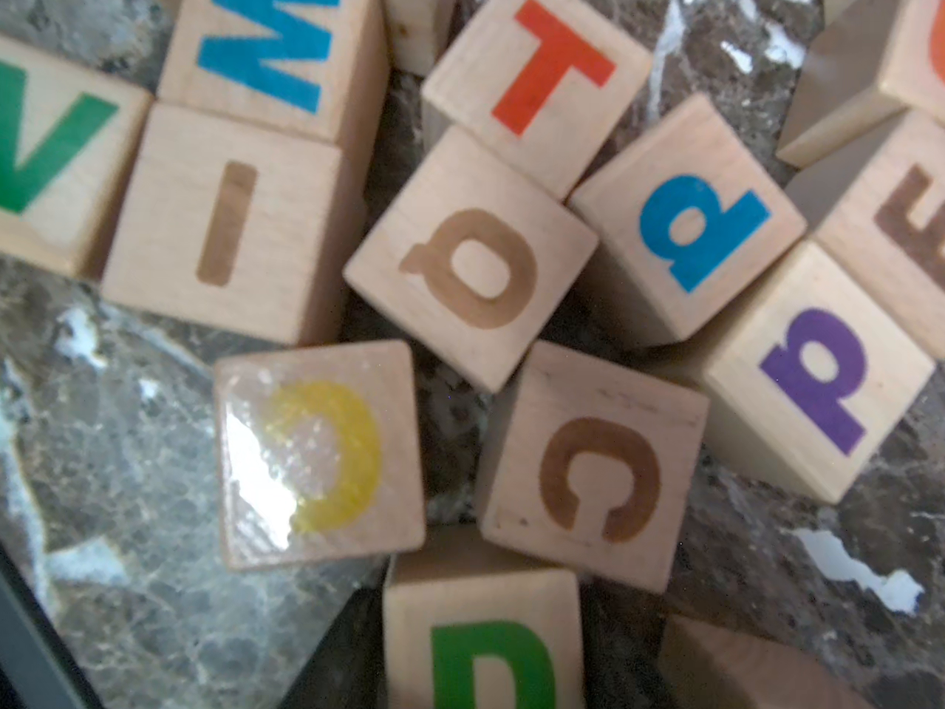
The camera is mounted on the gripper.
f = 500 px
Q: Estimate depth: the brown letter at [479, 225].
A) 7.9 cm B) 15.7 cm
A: A)
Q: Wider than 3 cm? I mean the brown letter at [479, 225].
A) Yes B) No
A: B)
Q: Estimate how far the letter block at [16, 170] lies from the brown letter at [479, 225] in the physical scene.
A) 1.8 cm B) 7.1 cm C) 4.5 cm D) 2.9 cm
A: B)
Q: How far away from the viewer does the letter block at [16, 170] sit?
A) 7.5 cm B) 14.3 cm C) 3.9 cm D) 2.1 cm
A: A)
